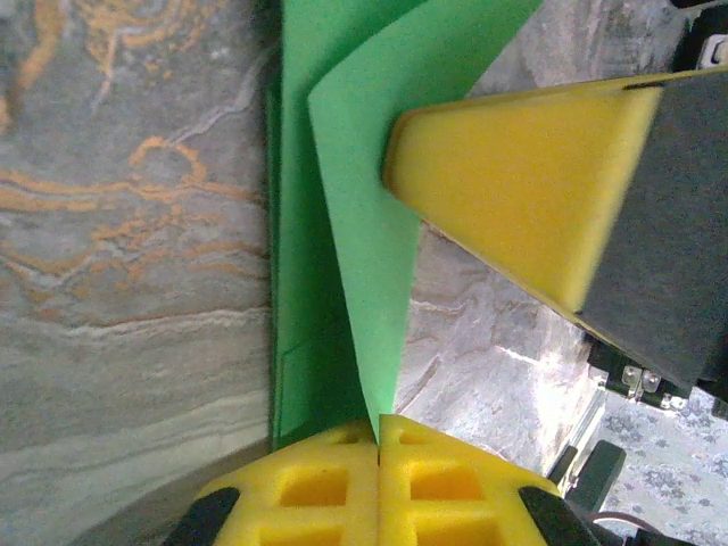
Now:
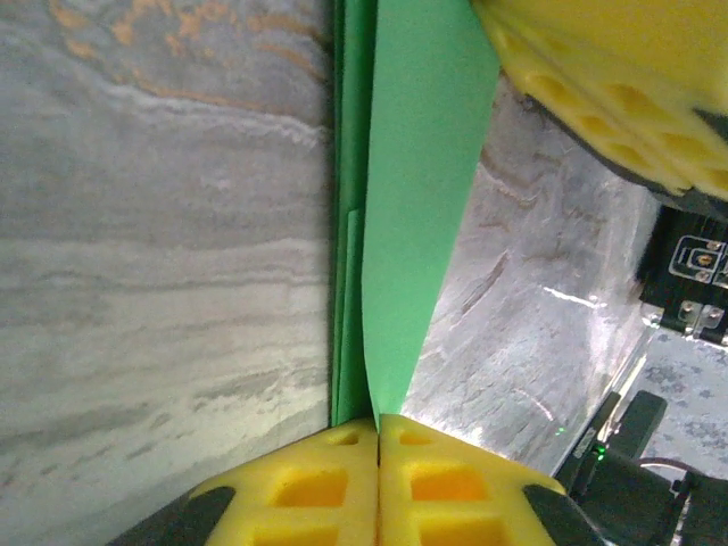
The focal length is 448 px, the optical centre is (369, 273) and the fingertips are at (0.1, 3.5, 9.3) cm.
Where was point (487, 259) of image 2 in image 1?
[417, 367]
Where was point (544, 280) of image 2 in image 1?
[480, 368]
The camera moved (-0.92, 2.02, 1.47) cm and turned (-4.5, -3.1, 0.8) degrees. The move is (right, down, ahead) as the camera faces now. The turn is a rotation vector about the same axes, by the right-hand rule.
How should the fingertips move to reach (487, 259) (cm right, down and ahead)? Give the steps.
Match in image 1: (417, 367)
Lens distortion: small
With the camera's turn undone = (417, 367) rotated by (4.5, 3.1, -0.8) degrees = (442, 330)
Disparity in y = 330 - 259 = 71 px
Pixels from centre = 330 - 273 = 57 px
Depth = (focal length × move down - pixels from centre × move ahead) / disparity = (448 × 2.02 - 57 × 1.47) / 71 = (904.96 - 83.79) / 71 = 821.17 / 71 = 11.6 cm
Right of the camera = (x - centre x) × depth / focal length = (487 - 369) × 11.6 / 448 = 3.1 cm
Down from the camera = (y - centre y) × depth / focal length = (259 - 273) × 11.6 / 448 = -0.4 cm
From the fingertips = (right, down, depth) - fingertips = (3.1, -0.4, 11.6) - (0.1, 3.5, 9.3) = (3.0, -3.9, 2.3) cm
Between the fingers? no
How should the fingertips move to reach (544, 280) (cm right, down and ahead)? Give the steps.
Match in image 1: (480, 368)
Lens distortion: small
With the camera's turn undone = (480, 368) rotated by (4.5, 3.1, -0.8) degrees = (506, 331)
Disparity in y = 331 - 280 = 51 px
Pixels from centre = 331 - 273 = 58 px
Depth = (focal length × move down - pixels from centre × move ahead) / disparity = (448 × 2.02 - 58 × 1.47) / 51 = (904.96 - 85.26) / 51 = 819.7 / 51 = 16.1 cm
Right of the camera = (x - centre x) × depth / focal length = (544 - 369) × 16.1 / 448 = 6.3 cm
Down from the camera = (y - centre y) × depth / focal length = (280 - 273) × 16.1 / 448 = 0.3 cm
From the fingertips = (right, down, depth) - fingertips = (6.3, 0.3, 16.1) - (0.1, 3.5, 9.3) = (6.2, -3.2, 6.8) cm
Between the fingers? no
